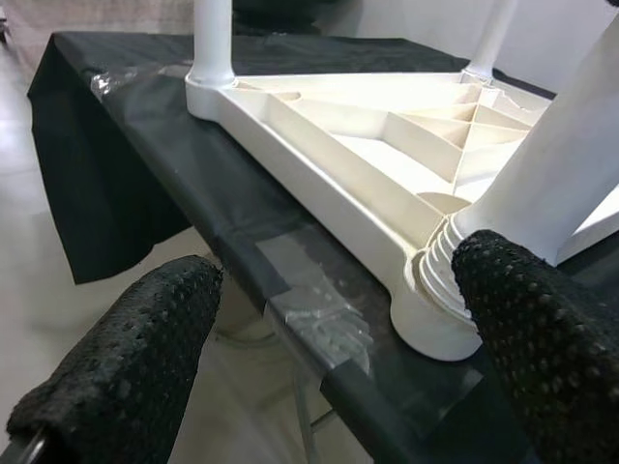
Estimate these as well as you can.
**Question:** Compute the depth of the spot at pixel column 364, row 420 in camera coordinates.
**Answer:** The camera is 7.2 in from the spot at pixel column 364, row 420.

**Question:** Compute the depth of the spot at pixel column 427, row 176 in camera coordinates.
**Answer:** The camera is 14.5 in from the spot at pixel column 427, row 176.

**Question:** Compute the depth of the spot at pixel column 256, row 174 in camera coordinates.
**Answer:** The camera is 13.5 in from the spot at pixel column 256, row 174.

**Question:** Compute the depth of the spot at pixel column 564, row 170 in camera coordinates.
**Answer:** The camera is 5.8 in from the spot at pixel column 564, row 170.

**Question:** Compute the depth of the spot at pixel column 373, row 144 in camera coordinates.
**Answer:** The camera is 16.2 in from the spot at pixel column 373, row 144.

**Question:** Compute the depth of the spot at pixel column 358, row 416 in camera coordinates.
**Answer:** The camera is 7.3 in from the spot at pixel column 358, row 416.

